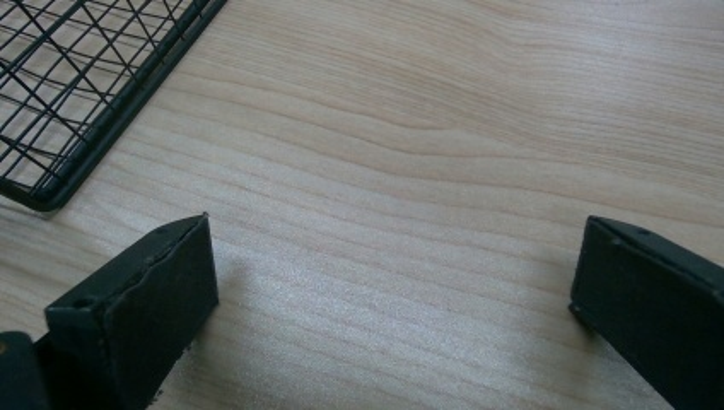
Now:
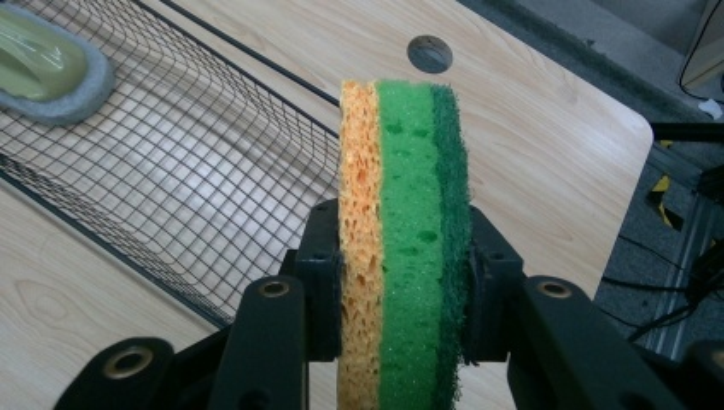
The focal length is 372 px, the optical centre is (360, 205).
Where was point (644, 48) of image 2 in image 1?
out of view
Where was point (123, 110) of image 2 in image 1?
out of view
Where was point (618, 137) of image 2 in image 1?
out of view
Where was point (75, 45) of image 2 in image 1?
out of view
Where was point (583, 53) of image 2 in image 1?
out of view
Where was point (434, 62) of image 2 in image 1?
out of view
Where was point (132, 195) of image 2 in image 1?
out of view
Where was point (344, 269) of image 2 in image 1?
moved
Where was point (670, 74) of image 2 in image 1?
out of view
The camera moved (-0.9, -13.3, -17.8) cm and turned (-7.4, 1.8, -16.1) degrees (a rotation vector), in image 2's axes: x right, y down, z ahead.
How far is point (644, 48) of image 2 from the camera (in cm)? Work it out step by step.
In image 1: out of view, so can't triangulate
Depth by eye: about 125.7 cm
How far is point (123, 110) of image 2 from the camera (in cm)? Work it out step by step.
In image 1: out of view, so can't triangulate
Depth by eye: about 32.1 cm
